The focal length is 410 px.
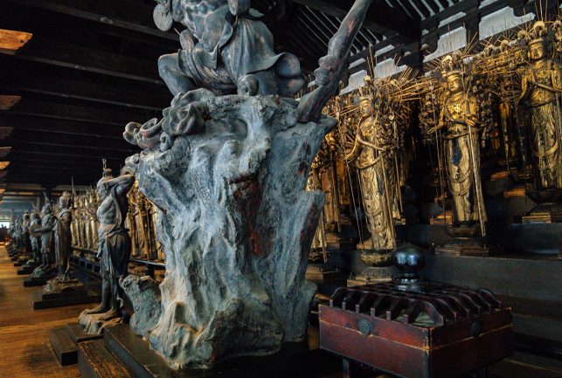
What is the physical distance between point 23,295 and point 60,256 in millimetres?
888

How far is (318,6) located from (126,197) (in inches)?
116

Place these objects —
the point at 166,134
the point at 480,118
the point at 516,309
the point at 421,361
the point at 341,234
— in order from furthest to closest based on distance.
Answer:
the point at 341,234 → the point at 480,118 → the point at 516,309 → the point at 166,134 → the point at 421,361

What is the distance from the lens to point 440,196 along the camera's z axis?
4570 mm

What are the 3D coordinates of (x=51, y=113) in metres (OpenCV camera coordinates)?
(-3.78, -1.25, 6.77)

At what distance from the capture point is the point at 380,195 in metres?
3.58

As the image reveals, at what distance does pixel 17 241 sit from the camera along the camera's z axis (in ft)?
54.2

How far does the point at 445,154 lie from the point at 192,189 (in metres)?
2.68

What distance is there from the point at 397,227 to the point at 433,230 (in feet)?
1.31

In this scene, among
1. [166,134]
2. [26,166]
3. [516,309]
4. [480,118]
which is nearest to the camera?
[166,134]

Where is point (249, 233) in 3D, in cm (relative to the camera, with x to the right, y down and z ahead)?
(-12, 17, 160)

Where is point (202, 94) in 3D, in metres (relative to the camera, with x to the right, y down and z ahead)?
(-0.32, -0.39, 1.69)

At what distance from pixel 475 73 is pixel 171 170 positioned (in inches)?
106

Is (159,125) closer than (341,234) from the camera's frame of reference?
Yes

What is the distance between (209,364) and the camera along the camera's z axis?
4.60 ft

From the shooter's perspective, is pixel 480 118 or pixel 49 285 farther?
pixel 49 285

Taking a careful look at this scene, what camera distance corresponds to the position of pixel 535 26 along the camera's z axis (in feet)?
9.61

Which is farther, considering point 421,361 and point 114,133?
point 114,133

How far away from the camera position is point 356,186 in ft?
17.3

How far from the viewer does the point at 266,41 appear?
1.89 m

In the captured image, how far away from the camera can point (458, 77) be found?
3.24 m

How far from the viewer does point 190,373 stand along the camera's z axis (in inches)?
53.9

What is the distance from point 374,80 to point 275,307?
252 centimetres
